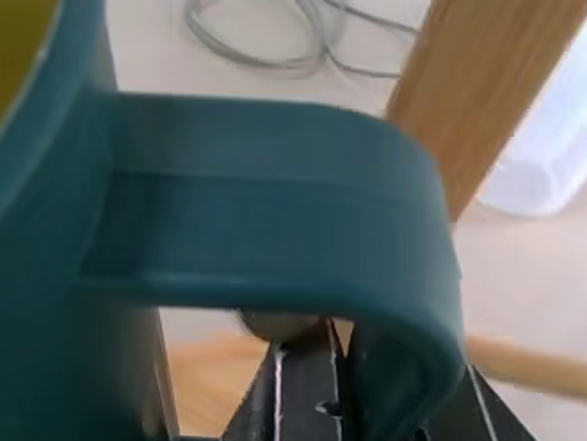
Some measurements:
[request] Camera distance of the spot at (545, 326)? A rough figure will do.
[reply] The camera is 0.35 meters from the spot at (545, 326).
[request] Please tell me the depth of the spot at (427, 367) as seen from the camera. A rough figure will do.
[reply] It's 0.06 meters away.
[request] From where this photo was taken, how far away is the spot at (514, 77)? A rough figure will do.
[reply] Approximately 0.11 meters.
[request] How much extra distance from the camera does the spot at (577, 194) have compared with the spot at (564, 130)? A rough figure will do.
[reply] My estimate is 0.08 meters.
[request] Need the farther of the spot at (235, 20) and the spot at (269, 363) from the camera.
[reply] The spot at (235, 20) is further away.
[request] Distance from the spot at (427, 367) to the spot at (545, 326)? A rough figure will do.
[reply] It comes to 0.32 meters.
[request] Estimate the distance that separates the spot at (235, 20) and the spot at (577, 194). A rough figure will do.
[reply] Estimated: 0.24 meters.
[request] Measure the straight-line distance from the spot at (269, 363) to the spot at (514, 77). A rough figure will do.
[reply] It's about 0.06 meters.
